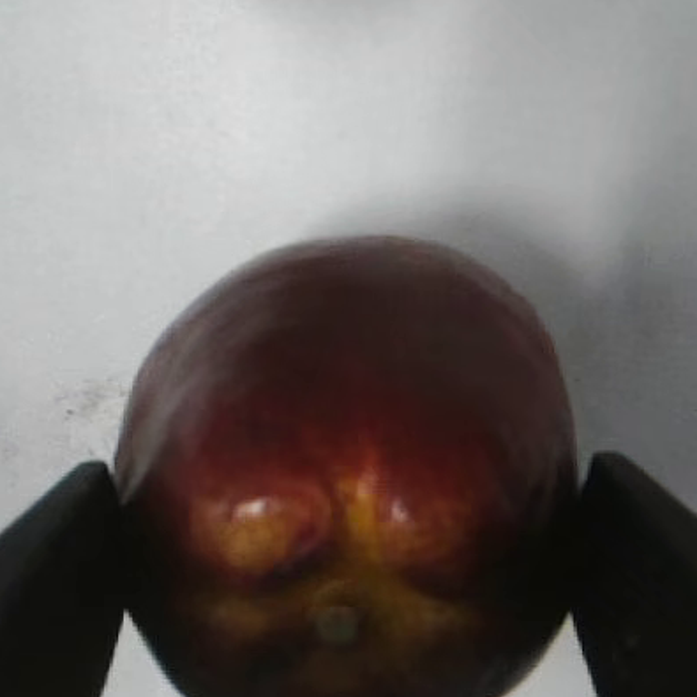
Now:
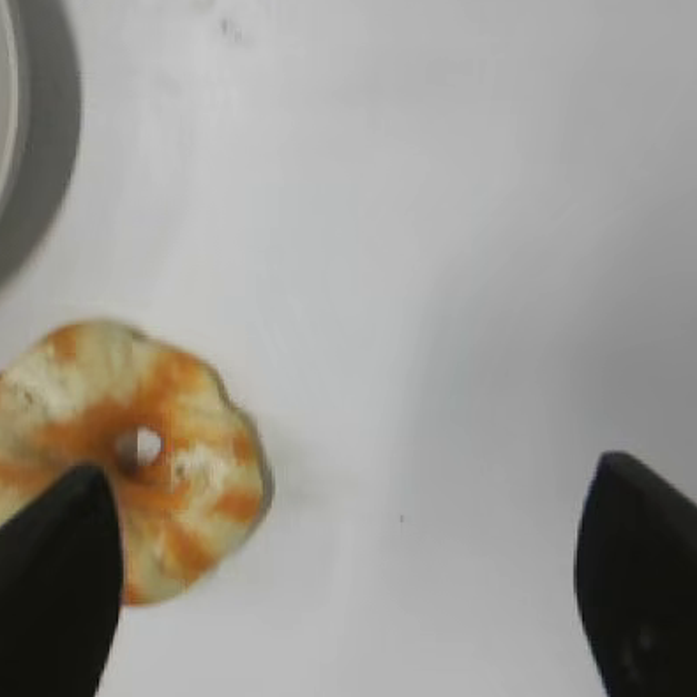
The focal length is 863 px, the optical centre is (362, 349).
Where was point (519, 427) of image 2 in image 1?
out of view
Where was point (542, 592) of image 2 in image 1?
out of view
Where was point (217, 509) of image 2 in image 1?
out of view
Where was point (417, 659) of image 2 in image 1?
out of view
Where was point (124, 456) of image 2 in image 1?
out of view
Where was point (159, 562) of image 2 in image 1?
out of view
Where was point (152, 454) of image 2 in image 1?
out of view
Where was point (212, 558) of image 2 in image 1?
out of view
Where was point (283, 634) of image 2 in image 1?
out of view
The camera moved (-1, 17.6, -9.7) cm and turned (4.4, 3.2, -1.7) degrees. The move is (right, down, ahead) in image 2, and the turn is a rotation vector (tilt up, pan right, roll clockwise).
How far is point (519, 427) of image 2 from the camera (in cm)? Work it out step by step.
Match in image 1: out of view, so can't triangulate
Estimated depth ≈ 31.9 cm
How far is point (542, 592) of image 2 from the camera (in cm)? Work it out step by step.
Match in image 1: out of view, so can't triangulate
Estimated depth ≈ 32.9 cm
